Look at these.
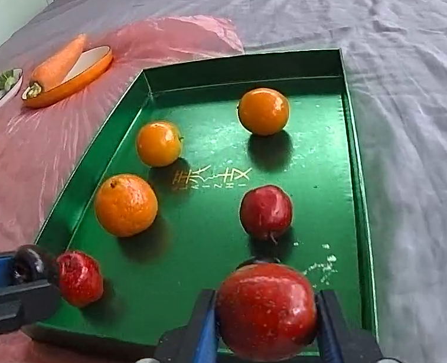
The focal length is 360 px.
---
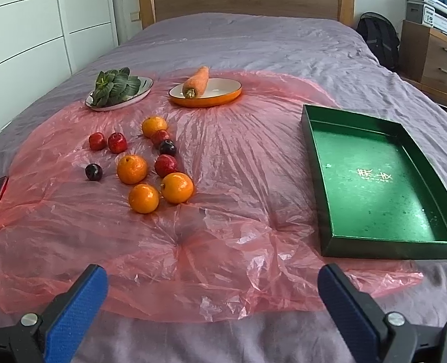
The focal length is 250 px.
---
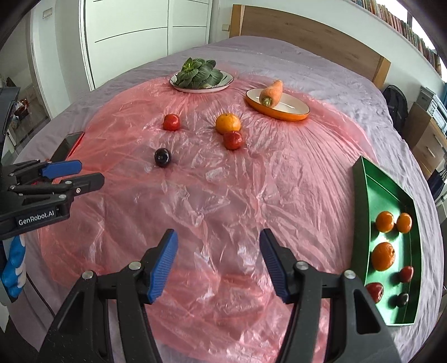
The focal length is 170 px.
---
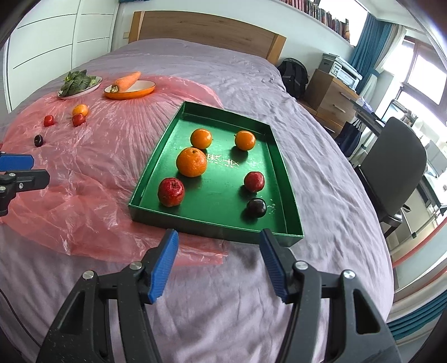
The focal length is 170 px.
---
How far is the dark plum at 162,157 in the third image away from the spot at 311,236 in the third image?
22.6 cm
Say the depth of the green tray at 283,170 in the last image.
29.5 cm
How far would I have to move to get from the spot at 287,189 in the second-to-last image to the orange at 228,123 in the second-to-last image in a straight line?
15.2 cm
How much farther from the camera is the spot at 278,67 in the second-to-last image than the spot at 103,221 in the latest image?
51.7 cm
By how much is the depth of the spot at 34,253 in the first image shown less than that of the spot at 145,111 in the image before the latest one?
16.4 cm
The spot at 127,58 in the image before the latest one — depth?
77.3 cm
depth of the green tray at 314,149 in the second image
33.3 cm
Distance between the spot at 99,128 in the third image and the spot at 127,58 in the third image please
94.3 cm
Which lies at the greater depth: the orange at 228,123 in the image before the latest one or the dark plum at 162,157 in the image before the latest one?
The orange
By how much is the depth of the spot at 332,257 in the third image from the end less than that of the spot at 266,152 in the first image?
5.7 cm
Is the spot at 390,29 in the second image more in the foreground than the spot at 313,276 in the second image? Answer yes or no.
No
